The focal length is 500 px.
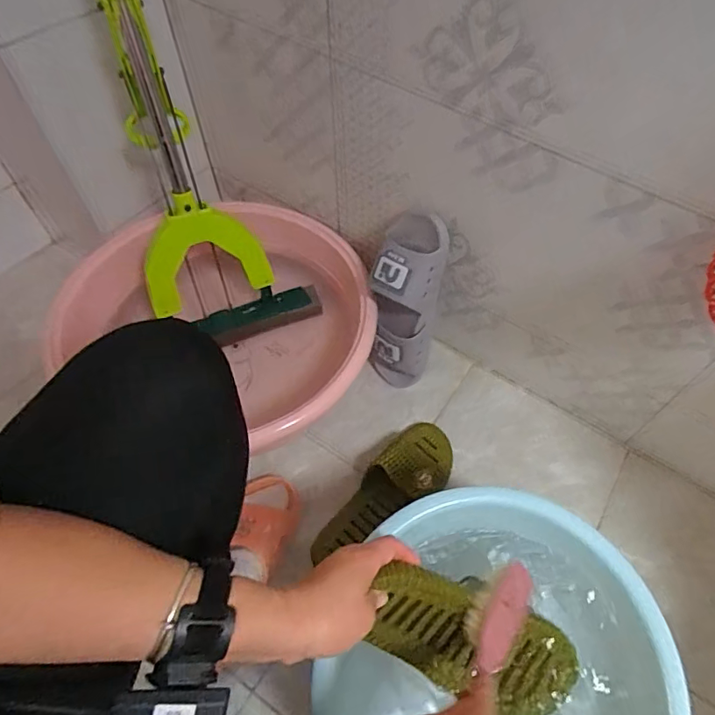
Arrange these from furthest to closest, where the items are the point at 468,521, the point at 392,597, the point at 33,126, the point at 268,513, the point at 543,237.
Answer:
the point at 33,126, the point at 268,513, the point at 543,237, the point at 468,521, the point at 392,597

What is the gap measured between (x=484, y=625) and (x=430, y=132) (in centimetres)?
56.9

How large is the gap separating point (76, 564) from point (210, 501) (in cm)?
16.3

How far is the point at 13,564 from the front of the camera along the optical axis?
0.312 metres

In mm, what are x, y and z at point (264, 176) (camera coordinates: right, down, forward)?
(-168, -339, 952)

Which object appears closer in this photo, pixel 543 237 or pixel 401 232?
pixel 543 237

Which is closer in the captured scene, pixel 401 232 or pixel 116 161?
pixel 401 232

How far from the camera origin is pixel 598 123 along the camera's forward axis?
48.8cm

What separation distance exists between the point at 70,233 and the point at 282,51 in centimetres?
65.4

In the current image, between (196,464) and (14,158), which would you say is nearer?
(196,464)

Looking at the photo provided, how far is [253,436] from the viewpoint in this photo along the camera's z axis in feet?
2.251

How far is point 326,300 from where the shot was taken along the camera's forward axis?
95.0 cm

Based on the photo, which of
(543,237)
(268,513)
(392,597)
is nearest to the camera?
(392,597)

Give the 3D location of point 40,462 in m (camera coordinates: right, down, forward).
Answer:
(-0.241, 0.080, 0.425)

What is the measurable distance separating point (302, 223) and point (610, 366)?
566mm

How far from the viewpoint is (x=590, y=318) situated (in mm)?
683

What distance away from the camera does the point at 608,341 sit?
693 millimetres

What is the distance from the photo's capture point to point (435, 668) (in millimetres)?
497

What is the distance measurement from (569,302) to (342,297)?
394mm

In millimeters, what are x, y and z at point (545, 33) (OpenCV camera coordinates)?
(185, -317, 462)

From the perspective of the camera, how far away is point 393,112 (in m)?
0.652

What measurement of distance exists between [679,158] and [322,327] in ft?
1.981

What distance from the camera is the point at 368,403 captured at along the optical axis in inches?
34.46
